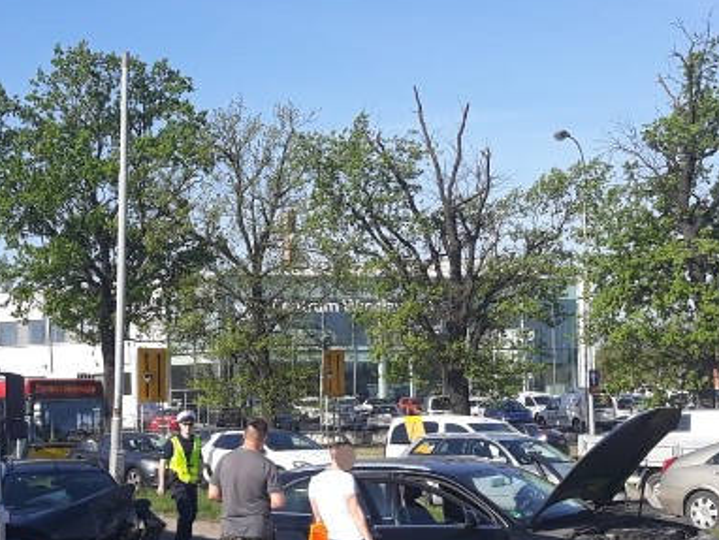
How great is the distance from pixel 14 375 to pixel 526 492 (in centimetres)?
483

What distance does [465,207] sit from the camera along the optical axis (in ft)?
125

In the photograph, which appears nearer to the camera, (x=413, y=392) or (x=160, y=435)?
(x=160, y=435)

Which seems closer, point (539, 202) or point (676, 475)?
point (676, 475)

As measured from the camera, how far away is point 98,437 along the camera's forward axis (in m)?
35.6

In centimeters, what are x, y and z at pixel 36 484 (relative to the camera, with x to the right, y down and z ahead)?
(-346, 230, 1445)

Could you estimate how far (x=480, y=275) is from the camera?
38092mm

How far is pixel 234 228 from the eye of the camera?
146ft

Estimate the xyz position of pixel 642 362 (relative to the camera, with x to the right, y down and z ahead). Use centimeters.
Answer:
(689, 225, 3324)

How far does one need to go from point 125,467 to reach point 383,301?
12140mm

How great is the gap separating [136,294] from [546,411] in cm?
2632

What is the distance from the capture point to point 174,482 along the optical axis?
17865mm

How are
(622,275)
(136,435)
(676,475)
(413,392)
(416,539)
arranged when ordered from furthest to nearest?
1. (413,392)
2. (136,435)
3. (622,275)
4. (676,475)
5. (416,539)

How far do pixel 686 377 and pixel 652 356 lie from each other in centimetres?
100

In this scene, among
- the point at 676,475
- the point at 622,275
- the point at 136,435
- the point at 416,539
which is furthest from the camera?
the point at 136,435

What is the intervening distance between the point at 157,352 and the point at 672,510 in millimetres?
9313

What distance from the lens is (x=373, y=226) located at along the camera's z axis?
38.5m

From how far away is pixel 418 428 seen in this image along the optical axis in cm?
2979

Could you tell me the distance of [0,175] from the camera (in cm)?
4902

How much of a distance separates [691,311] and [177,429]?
60.9ft

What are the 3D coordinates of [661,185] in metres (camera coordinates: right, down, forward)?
(7.39, -2.05, 33.78)

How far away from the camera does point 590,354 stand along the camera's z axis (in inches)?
1501
